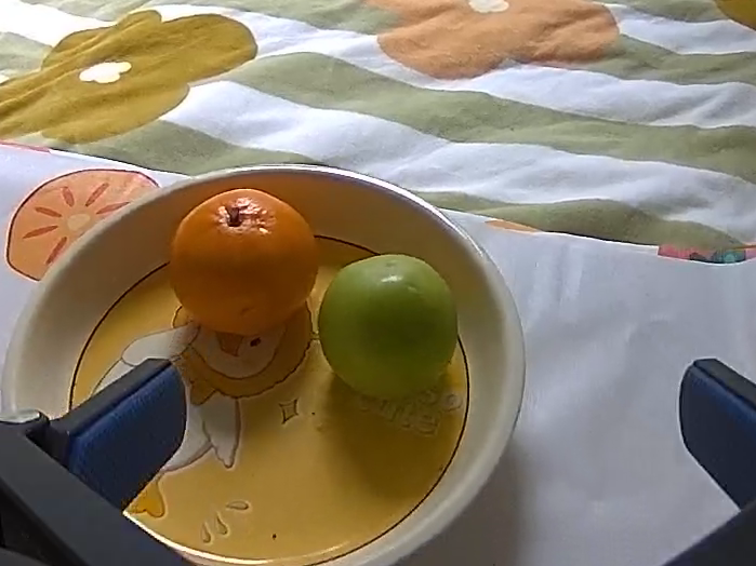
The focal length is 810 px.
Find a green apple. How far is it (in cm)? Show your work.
Position in the image: (388, 315)
Endpoints: (387, 255), (387, 399)
Apparent size = 399 − 255 = 144 px
Actual size ≈ 5.4 cm
Distance from the camera = focal length × actual size / apparent size = 810 × 5.4 / 144 = 30.4 cm
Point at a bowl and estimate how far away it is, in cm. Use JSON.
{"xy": [292, 482], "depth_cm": 27.9}
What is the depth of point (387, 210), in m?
0.351
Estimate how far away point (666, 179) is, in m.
0.658
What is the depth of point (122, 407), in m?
0.108
